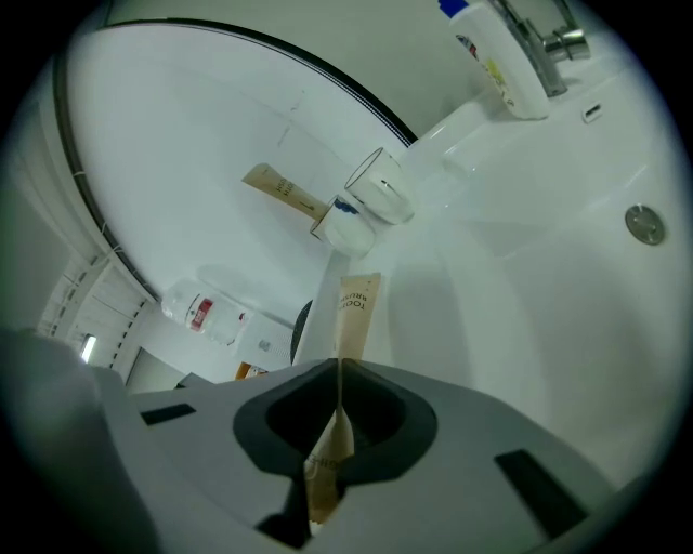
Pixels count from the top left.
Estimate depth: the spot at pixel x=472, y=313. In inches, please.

3.7 inches

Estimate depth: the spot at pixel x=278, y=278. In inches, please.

24.3 inches

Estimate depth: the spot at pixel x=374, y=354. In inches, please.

5.3 inches

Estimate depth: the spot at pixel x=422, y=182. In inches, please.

8.8 inches

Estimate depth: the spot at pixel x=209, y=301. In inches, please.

29.7 inches

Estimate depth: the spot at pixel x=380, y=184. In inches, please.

7.3 inches

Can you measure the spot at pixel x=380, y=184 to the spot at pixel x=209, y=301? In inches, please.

40.0 inches

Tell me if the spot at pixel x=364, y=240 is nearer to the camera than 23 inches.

yes

